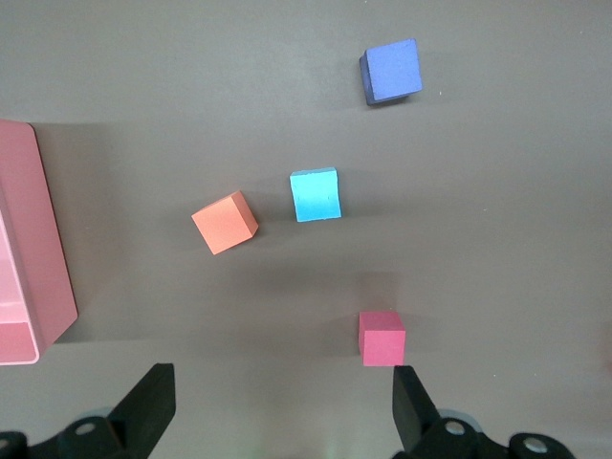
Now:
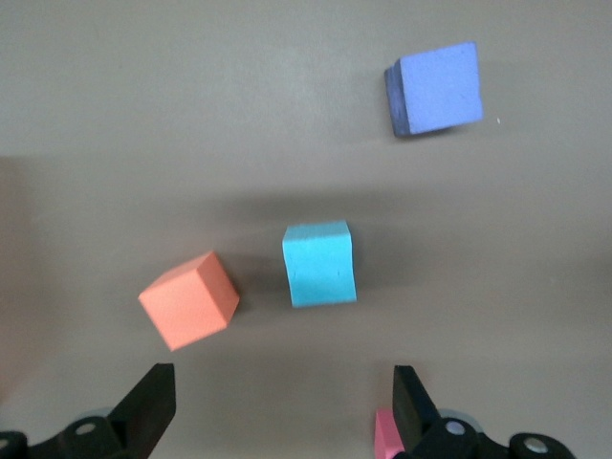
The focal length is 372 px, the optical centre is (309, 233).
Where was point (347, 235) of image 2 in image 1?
[334, 172]
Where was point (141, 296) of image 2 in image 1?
[192, 216]
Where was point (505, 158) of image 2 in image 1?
[446, 120]
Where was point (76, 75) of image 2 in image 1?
[145, 64]
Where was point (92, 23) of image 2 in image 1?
[157, 28]
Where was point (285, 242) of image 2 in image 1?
[292, 176]
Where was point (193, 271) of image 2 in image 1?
[229, 198]
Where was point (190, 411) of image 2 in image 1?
[222, 314]
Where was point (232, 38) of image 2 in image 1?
[253, 37]
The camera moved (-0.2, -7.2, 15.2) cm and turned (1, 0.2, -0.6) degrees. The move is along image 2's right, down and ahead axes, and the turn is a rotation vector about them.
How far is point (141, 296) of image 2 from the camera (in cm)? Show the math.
In image 1: (192, 216)
Lens distortion: small
Corrected for the turn = (192, 216) rotated by (-1, -0.2, 0.6) degrees = (191, 221)
Parallax in y = 221 - 296 = -75 px
Pixels from centre = 221 - 233 = -12 px
Depth = (focal length * move down - pixels from centre * move ahead) / parallax = (372 * (-7.2) - (-12) * 15.2) / (-75) = (-2678.4 - (-182.4)) / (-75) = -2496 / (-75) = 33.3 cm
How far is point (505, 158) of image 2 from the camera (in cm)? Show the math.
In image 1: (446, 120)
Lens distortion: small
Corrected for the turn = (446, 120) rotated by (-1, -0.2, 0.6) degrees = (445, 129)
Parallax in x = 445 - 505 = -60 px
Pixels from centre = 445 - 309 = 136 px
Depth = (focal length * move right - pixels from centre * move ahead) / parallax = (372 * (-0.2) - 136 * 15.2) / (-60) = (-74.4 - 2067.2) / (-60) = -2141.6 / (-60) = 35.7 cm
